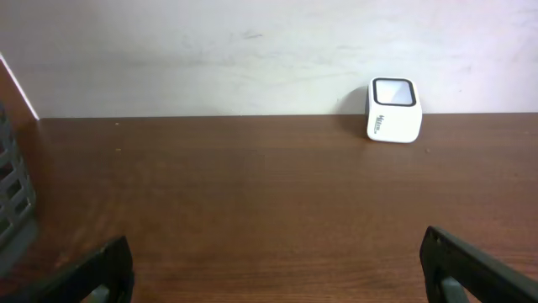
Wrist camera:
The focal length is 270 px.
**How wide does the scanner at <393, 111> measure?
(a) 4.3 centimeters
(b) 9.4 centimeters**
(b)

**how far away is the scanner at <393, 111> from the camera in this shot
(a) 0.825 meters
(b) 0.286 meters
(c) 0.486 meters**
(c)

